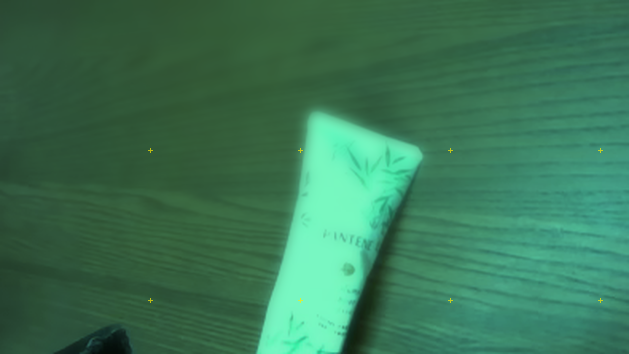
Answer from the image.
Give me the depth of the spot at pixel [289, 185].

roughly 375 millimeters

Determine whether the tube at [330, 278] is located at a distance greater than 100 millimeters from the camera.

yes

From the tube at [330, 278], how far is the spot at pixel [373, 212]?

roughly 45 millimeters

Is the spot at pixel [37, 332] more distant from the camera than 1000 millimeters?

no

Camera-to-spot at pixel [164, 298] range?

roughly 410 millimeters

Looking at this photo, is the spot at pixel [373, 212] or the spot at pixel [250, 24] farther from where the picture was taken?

the spot at pixel [250, 24]

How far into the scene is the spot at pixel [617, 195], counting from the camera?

roughly 267 millimeters

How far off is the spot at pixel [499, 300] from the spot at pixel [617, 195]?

roughly 89 millimeters

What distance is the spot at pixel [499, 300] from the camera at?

roughly 288 millimeters

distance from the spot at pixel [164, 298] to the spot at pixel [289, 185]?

roughly 133 millimeters

